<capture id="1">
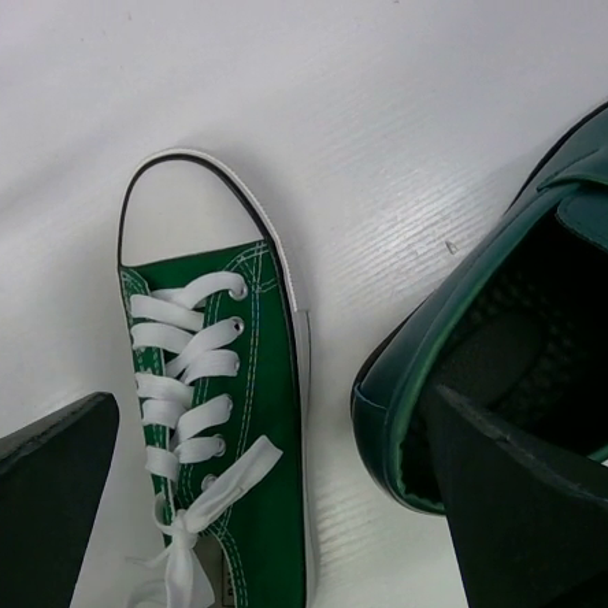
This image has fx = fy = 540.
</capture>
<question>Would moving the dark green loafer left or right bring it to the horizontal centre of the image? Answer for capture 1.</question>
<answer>left</answer>
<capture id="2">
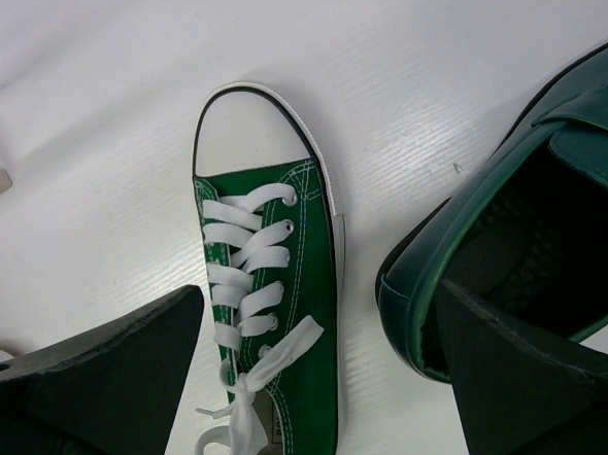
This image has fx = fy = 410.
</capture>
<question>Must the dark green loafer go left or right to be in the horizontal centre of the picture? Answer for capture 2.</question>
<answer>left</answer>
